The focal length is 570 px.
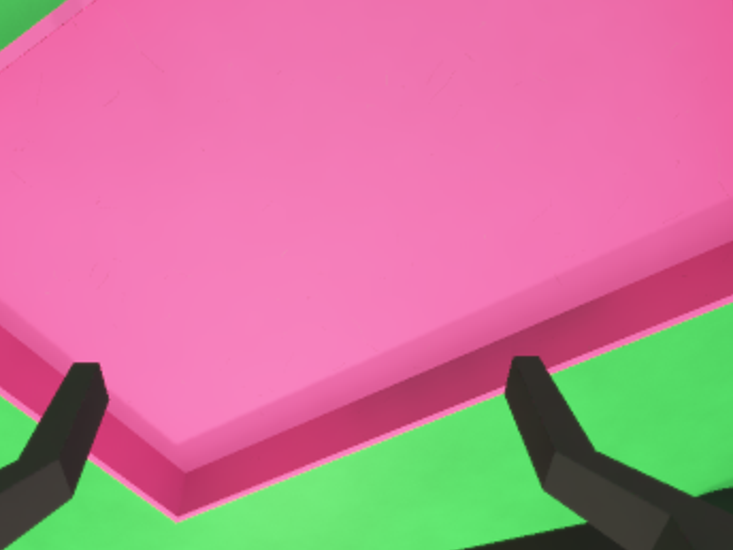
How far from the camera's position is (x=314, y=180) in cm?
20.0

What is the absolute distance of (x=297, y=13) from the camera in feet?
0.544

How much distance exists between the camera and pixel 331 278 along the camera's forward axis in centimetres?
22.8

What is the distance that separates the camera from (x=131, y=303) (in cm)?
22.5

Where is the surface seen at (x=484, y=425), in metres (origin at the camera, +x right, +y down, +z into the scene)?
(0.058, 0.075, 0.298)

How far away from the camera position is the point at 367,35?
6.78 inches

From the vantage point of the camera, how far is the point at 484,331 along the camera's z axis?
0.834 ft

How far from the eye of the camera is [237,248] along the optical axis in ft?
0.704

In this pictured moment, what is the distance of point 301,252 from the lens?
0.219 metres

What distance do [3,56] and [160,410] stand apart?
6.87 inches

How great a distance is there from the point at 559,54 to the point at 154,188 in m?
0.143

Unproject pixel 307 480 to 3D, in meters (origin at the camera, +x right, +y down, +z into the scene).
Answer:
(-0.033, 0.111, 0.314)

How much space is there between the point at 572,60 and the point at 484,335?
11.9 centimetres

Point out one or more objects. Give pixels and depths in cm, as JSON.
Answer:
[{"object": "tray", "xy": [363, 146], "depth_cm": 19.5}]
